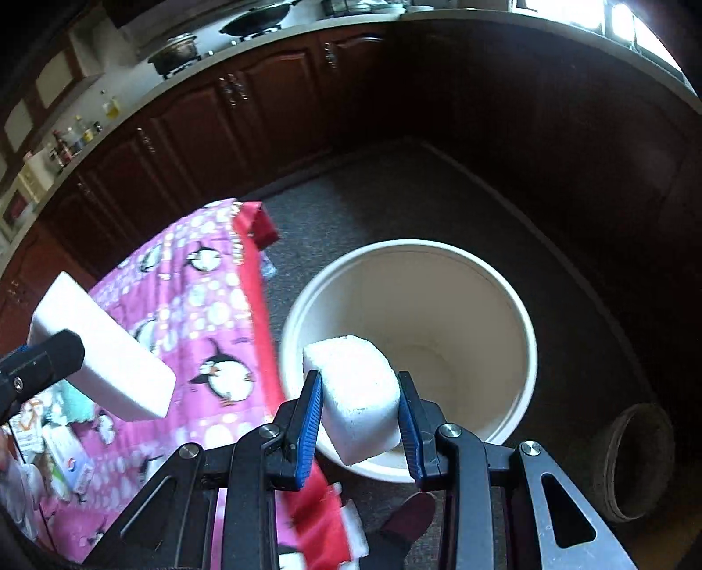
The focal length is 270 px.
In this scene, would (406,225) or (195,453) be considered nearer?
(195,453)

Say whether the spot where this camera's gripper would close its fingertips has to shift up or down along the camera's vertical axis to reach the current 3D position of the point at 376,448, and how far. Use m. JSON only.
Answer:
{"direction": "down", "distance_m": 0.027}

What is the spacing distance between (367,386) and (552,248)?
995 millimetres

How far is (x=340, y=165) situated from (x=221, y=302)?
1.253 metres

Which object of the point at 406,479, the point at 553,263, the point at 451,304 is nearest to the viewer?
the point at 406,479

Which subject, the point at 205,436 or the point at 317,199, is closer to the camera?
the point at 205,436

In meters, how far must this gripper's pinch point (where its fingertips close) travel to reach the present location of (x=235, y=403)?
0.097

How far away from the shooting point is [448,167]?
1118 millimetres

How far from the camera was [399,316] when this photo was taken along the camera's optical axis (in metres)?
0.455

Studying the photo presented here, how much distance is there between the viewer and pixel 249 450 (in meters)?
0.070

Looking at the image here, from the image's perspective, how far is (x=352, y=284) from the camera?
0.357m

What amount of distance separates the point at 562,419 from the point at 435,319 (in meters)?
0.523

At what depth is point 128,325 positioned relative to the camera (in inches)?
9.55

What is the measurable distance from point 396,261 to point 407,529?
53.5 cm

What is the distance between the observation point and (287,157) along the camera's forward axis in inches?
43.19

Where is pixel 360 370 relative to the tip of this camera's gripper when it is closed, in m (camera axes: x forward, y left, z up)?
(-0.009, -0.002, 0.010)

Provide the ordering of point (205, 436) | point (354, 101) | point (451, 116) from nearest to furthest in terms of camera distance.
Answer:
point (205, 436), point (451, 116), point (354, 101)

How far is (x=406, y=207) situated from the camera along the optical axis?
3.371ft

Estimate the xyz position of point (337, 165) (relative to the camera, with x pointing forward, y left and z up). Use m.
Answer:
(1.232, 0.079, 0.742)

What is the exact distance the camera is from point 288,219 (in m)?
1.121

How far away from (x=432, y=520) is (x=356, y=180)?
4.363ft

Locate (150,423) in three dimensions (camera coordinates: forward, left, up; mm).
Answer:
(170, 173, -96)

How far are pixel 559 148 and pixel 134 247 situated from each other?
1.833 m

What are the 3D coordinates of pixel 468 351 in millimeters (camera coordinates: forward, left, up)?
(404, -185, -64)

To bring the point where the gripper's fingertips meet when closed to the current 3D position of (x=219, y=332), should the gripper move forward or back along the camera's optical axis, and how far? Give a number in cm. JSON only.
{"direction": "forward", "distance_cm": 7.9}

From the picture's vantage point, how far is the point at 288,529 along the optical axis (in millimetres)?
108
